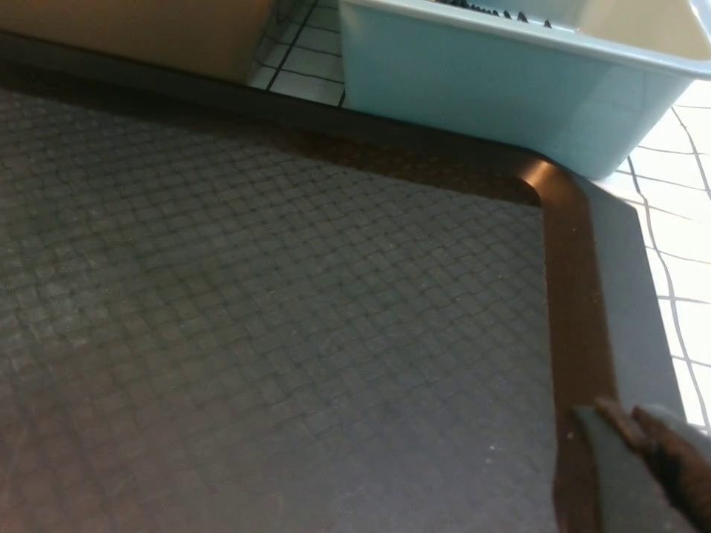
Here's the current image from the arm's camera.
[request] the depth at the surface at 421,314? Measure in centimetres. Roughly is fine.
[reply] The surface at 421,314 sits about 30 cm away.
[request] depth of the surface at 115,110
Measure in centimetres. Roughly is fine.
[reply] Looks like 37 cm.
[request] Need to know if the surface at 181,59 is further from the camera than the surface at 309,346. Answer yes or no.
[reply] yes
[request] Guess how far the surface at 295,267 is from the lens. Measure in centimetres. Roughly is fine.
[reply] 31 cm from the camera.
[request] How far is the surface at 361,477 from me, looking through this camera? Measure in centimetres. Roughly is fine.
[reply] 23 cm, roughly.
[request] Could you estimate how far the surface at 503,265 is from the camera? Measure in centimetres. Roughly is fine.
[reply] About 33 cm.
